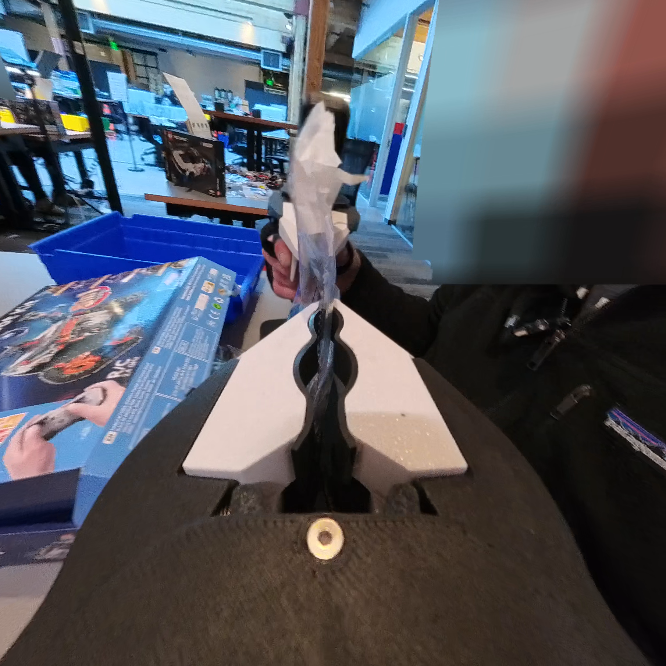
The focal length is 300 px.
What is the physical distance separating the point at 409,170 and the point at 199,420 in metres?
4.429

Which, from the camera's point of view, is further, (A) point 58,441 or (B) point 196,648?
(A) point 58,441

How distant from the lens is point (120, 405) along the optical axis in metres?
0.205

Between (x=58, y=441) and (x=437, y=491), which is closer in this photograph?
(x=437, y=491)

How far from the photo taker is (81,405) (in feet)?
0.675

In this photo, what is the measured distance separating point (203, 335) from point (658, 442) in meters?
0.366

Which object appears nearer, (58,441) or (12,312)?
(58,441)

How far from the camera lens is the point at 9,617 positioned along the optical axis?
0.191 m

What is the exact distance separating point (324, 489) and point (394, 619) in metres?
0.253

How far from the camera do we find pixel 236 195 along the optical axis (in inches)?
65.87

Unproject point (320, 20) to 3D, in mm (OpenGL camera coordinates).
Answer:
(-135, 3070, -2916)

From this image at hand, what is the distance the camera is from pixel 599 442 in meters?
0.219

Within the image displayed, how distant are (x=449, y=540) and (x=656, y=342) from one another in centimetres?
26.0

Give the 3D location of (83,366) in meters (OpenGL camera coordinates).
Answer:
(-0.208, -0.028, -0.241)

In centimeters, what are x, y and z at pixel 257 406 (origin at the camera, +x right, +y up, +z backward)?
(-2.0, -2.0, -7.8)

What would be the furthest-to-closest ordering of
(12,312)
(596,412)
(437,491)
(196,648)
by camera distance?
1. (12,312)
2. (596,412)
3. (437,491)
4. (196,648)

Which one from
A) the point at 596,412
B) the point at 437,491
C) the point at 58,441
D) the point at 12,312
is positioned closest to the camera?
the point at 437,491

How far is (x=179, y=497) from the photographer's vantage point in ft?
0.190

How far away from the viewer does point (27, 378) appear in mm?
237

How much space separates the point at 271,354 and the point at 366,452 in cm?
4.5

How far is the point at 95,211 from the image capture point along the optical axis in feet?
9.686

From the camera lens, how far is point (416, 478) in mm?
63
